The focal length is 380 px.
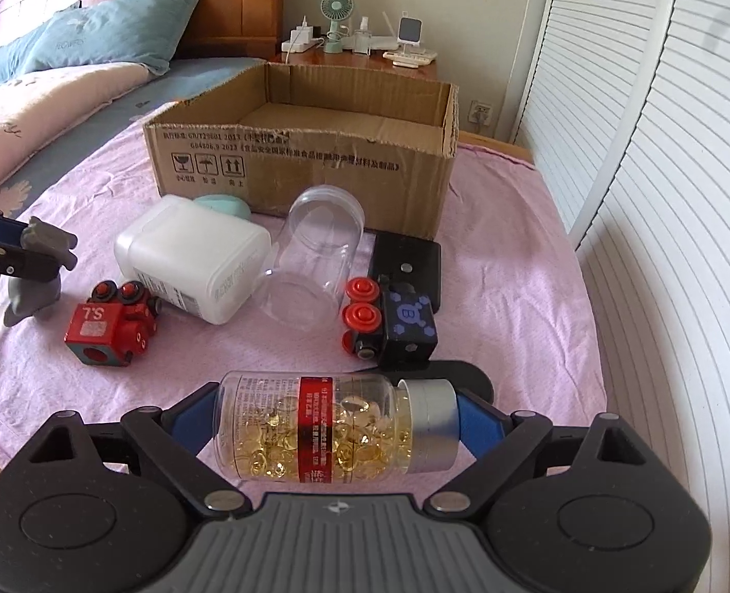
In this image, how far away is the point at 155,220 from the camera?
0.678 feet

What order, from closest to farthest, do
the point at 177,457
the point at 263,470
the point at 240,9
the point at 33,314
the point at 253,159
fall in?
the point at 177,457, the point at 263,470, the point at 33,314, the point at 253,159, the point at 240,9

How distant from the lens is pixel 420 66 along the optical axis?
987 millimetres

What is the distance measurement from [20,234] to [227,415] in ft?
0.687

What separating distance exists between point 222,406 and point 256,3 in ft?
4.104

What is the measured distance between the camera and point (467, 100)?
1.234 m

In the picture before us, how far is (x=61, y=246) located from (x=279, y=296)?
162mm

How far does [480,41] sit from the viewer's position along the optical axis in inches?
41.93

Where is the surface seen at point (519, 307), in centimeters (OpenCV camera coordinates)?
(11.3, 0.7, 26.4)

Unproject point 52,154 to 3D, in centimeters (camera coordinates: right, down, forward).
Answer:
(-61.8, -29.2, 53.8)

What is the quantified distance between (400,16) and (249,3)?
1.637ft

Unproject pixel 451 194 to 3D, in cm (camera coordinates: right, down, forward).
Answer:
(8.6, -10.1, 36.4)

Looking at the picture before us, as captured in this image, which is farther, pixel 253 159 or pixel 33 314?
pixel 253 159

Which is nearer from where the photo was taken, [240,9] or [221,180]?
[221,180]

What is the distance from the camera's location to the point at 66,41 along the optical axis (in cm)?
73.4

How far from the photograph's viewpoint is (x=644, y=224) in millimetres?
433

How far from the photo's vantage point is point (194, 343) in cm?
21.4

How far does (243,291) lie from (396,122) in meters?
0.335

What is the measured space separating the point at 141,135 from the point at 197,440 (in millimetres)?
465

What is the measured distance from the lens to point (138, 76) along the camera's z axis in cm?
76.9

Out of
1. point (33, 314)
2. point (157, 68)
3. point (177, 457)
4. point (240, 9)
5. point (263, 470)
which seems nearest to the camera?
point (177, 457)

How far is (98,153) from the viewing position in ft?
1.239
